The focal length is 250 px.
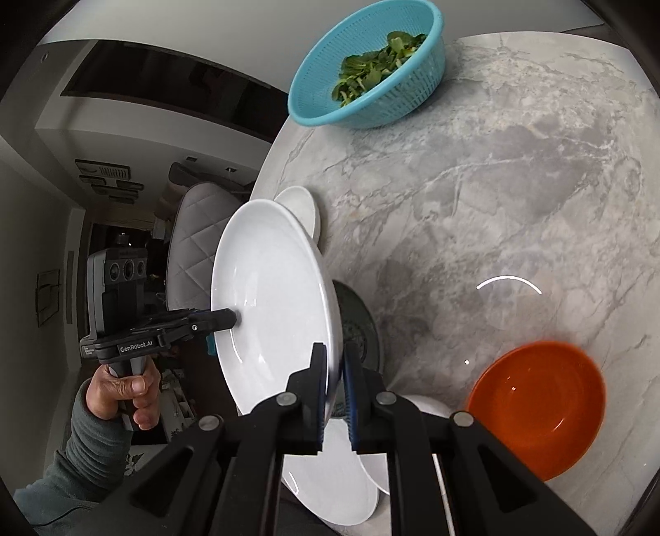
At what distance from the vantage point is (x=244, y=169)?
1.88 m

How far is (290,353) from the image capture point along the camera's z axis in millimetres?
169

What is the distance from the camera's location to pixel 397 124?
26.5 cm

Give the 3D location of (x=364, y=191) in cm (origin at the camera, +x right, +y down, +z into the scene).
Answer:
(4.2, -11.5, 29.8)

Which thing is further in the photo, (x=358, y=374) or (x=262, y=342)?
(x=262, y=342)

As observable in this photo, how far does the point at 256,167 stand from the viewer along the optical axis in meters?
1.92

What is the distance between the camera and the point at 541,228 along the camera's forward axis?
0.15 m

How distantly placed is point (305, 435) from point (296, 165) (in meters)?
0.44

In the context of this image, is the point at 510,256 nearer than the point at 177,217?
Yes

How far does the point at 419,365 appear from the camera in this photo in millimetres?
226

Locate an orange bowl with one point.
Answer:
(536, 408)

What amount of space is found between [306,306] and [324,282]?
0.05m

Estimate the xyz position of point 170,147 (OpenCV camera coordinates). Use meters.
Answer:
(-1.210, -1.037, 1.429)

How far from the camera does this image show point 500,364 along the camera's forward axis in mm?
135

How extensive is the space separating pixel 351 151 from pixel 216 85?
3.45m

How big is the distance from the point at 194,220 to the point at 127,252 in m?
0.59

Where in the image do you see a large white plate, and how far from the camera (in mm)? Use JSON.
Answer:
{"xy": [272, 313], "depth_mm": 186}

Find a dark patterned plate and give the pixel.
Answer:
[359, 326]

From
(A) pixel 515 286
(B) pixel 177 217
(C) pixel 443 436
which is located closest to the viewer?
(C) pixel 443 436

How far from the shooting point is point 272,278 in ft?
0.61
